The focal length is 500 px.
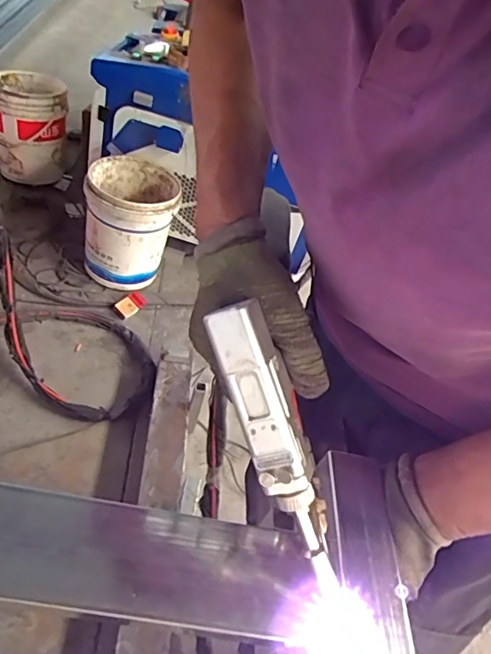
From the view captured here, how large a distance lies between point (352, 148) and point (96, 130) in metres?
1.63

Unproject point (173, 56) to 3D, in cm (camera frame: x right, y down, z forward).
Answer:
(-22.9, -85.7, 153.3)

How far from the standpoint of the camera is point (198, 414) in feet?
4.41

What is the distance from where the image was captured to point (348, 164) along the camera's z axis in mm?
275

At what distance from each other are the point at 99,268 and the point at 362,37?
1596 mm

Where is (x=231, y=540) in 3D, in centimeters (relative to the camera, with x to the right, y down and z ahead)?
(-1.3, 19.5, 46.0)

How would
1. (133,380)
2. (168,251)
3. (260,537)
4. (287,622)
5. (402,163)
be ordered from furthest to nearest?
(168,251) > (133,380) > (260,537) > (287,622) > (402,163)

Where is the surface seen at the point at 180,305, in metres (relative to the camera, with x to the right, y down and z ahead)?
(-0.236, -0.078, 1.791)

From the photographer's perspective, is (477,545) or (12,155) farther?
(12,155)

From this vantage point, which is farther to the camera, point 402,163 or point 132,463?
point 132,463

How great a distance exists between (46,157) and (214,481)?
1.64 metres

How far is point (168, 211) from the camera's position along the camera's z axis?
156.8 cm

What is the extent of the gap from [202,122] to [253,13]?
5.27 inches

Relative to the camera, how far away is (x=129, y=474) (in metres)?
1.27

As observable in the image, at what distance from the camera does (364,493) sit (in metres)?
0.45

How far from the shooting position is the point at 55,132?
1927 mm

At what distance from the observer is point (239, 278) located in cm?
37.1

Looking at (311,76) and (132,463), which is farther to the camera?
(132,463)

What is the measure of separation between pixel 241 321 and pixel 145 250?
1.36 metres

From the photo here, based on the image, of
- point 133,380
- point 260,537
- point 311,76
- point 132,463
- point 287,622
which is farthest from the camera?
point 133,380

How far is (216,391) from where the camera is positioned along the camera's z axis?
105.1 cm

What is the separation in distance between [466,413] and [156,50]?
152.6 cm

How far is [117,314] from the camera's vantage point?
1.66 metres
